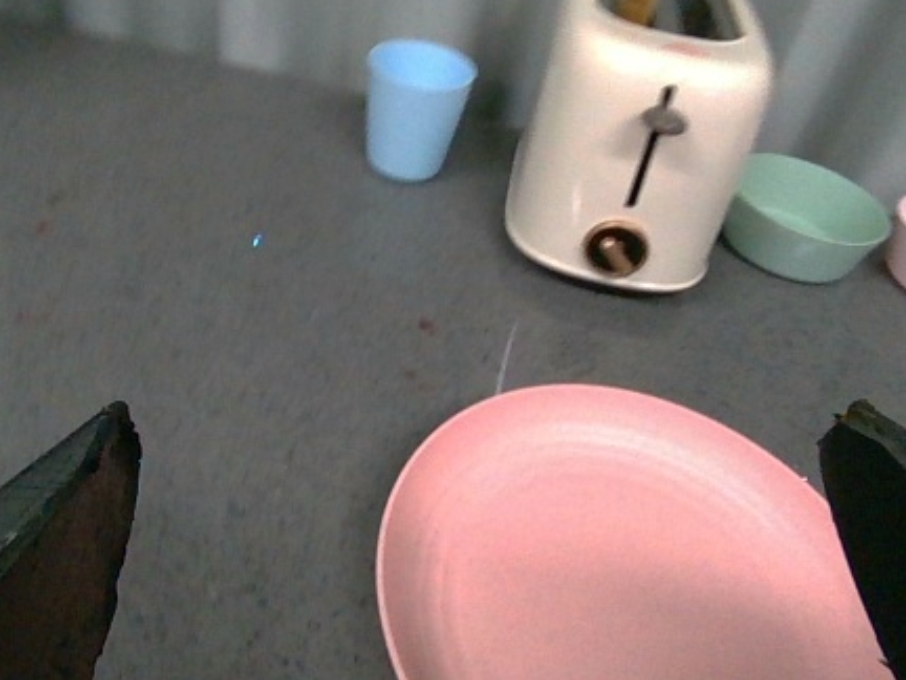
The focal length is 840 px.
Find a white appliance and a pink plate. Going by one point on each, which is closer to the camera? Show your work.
White appliance: at (640, 135), depth ≈ 47.7 cm
Pink plate: at (607, 571), depth ≈ 37.9 cm
Compare the depths: 37.9 < 47.7
Closer to the camera: pink plate
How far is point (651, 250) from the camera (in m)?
0.517
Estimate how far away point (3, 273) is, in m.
0.508
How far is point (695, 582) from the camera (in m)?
0.378
